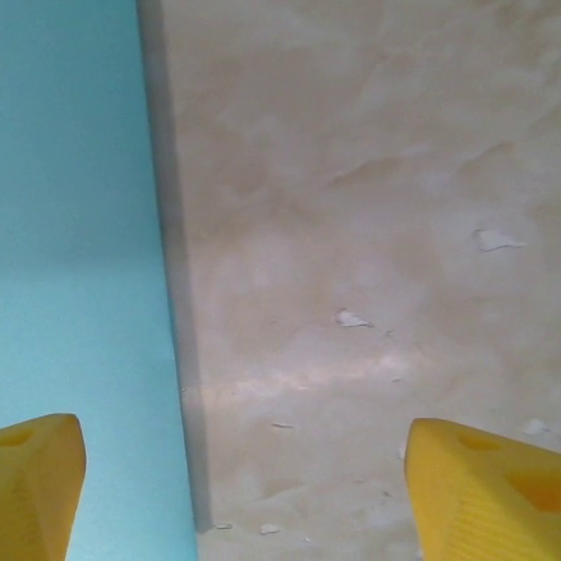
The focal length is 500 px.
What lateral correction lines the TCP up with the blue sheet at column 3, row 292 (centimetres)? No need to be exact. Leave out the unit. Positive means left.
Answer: 7
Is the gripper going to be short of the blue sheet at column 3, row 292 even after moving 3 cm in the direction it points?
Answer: Yep.
